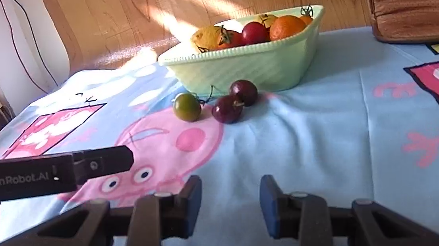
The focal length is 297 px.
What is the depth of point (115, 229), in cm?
8.4
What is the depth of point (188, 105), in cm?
28.0
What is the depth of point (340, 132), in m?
0.201
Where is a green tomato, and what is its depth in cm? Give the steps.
Location: (187, 106)
Edge pixels: (187, 92), (187, 121)
Apparent span = 121 - 92 = 29 px
Real span: about 2.8 cm
Depth = focal length * real span / apparent span = 297 * 2.8 / 29 = 28.7 cm
